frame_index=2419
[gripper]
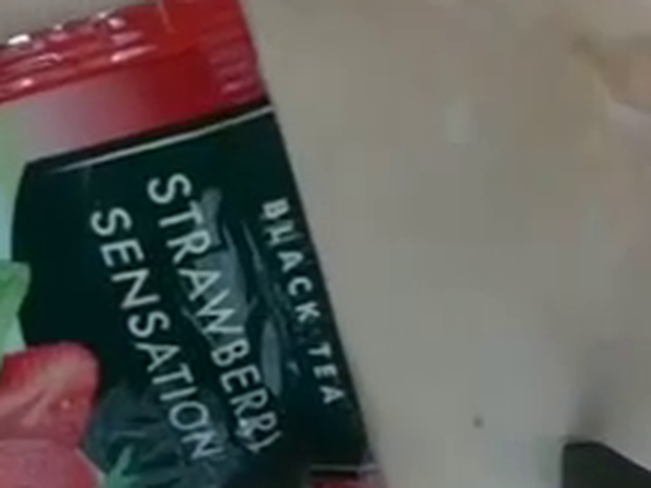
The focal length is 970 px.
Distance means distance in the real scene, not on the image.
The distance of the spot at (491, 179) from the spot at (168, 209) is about 0.030 metres.
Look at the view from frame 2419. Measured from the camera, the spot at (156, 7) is 0.084 metres away.
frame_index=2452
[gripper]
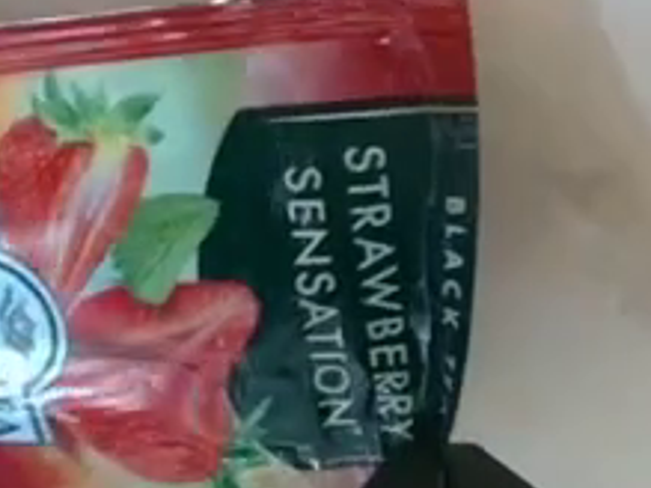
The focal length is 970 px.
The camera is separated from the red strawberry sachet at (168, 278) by 0.106 metres.
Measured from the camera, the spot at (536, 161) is 0.110 metres away.
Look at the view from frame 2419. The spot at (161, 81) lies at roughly 0.086 metres from the camera.
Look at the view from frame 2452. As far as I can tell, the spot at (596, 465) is 0.124 metres from the camera.
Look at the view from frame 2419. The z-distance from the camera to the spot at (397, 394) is 0.098 metres.
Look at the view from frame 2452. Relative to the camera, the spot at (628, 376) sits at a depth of 0.119 metres.
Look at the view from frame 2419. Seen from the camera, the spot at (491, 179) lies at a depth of 0.089 metres.
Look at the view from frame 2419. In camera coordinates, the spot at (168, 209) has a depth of 0.091 metres.
